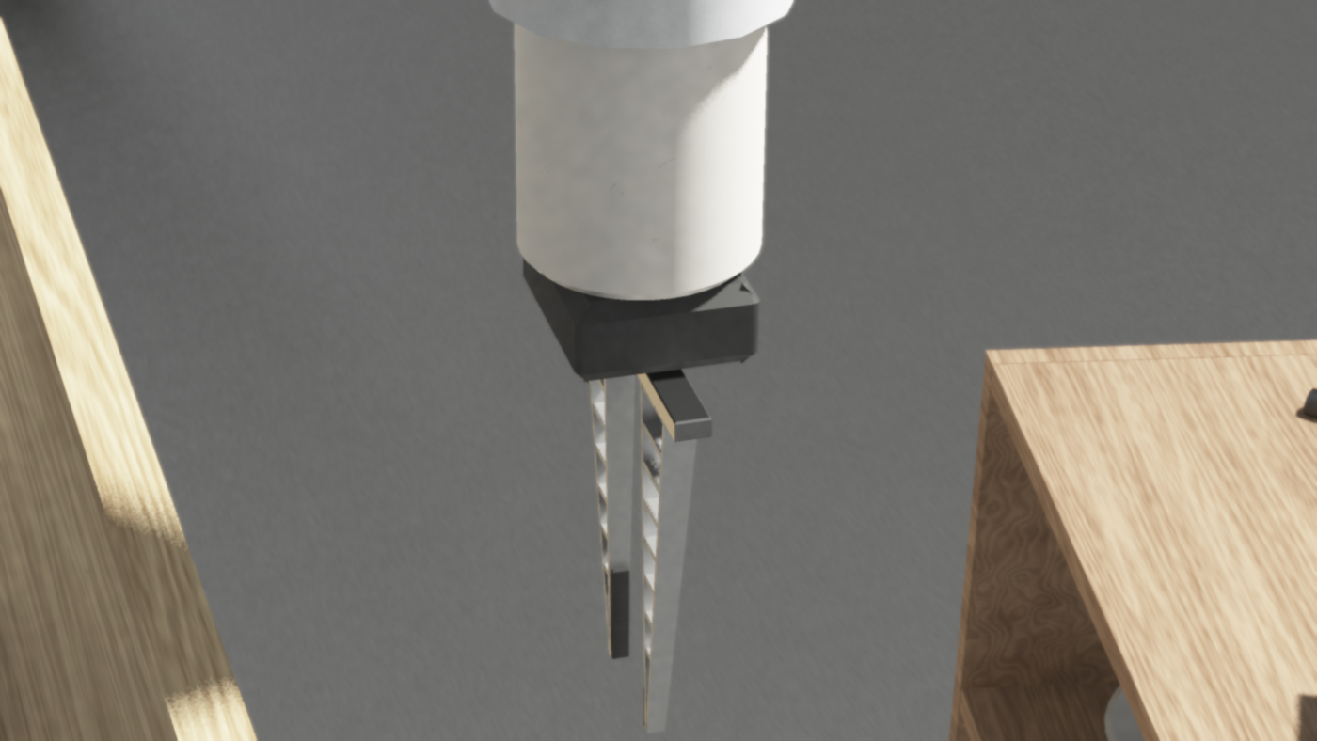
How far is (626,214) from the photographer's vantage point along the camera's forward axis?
34.64 inches

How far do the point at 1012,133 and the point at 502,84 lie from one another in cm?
60.3

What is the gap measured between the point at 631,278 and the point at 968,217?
2.862 meters

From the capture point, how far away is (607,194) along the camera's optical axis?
87.8 centimetres

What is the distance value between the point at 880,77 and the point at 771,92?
14.3 centimetres

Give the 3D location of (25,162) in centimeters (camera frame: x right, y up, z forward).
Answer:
(-22.5, 7.4, 119.8)

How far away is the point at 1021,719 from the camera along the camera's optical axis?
5.905ft

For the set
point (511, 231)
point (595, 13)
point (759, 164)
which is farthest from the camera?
point (511, 231)

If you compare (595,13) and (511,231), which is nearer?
(595,13)

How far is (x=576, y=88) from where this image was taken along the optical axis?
0.867 meters

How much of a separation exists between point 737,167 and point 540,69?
0.058m

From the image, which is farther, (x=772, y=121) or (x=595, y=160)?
(x=772, y=121)

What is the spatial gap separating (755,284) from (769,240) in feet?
0.349

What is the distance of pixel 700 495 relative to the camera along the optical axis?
125.36 inches

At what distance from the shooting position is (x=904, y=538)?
10.268 ft

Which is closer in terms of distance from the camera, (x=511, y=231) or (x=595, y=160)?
(x=595, y=160)

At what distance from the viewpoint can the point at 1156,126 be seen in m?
3.957

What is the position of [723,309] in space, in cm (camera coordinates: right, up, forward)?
(1.7, 1.6, 90.2)

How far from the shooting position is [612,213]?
88.0 centimetres

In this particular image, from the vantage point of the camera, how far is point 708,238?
0.889 metres

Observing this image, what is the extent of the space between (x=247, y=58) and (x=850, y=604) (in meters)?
1.336

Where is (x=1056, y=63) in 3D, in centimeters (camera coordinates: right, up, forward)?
(48.5, 37.4, 410.8)

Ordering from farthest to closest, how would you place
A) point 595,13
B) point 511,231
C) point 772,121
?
point 772,121, point 511,231, point 595,13
